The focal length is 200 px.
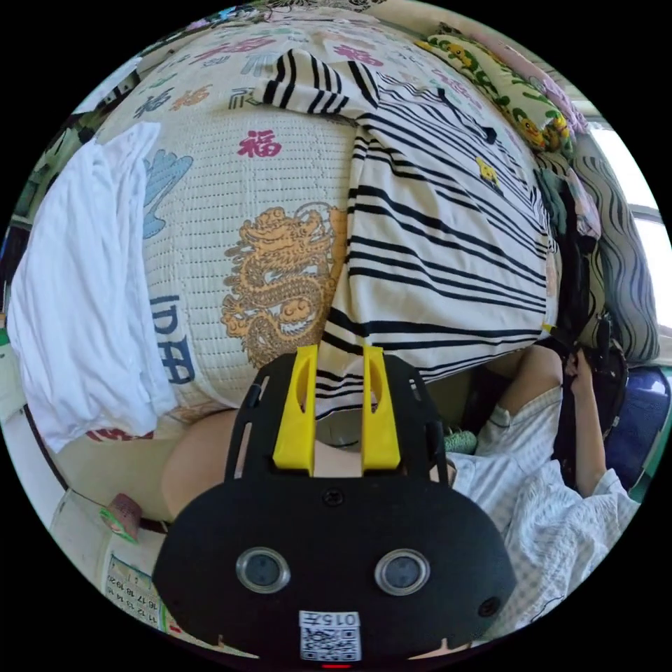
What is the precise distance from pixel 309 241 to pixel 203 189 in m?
0.113

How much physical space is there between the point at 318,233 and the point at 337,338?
9.6 centimetres

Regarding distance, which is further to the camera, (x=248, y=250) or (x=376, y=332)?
(x=376, y=332)

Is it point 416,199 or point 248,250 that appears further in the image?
point 416,199

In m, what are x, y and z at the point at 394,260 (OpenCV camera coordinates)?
(0.053, -0.080, 0.177)

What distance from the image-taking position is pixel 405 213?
177mm

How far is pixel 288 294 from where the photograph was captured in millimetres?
158

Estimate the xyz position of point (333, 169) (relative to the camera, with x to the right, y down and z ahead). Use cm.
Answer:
(-0.7, -17.2, 15.0)

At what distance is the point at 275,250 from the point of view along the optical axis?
148 mm

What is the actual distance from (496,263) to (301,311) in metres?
0.297

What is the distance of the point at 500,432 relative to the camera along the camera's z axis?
29.3 centimetres

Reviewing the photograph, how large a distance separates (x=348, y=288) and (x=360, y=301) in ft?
0.053

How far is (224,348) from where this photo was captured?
5.78 inches

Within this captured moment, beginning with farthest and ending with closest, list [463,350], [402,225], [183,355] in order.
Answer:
[463,350]
[402,225]
[183,355]

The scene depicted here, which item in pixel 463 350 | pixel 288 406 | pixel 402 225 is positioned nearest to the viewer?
pixel 288 406

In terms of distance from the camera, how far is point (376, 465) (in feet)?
0.195

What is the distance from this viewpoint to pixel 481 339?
9.39 inches

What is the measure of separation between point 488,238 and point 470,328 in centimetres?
14.5

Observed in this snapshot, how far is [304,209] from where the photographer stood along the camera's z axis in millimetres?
149

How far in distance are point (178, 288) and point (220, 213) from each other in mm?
72

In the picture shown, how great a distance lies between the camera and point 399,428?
71 millimetres

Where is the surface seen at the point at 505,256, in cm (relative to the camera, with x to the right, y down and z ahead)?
(27.1, -14.1, 23.3)

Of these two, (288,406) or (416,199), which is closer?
(288,406)
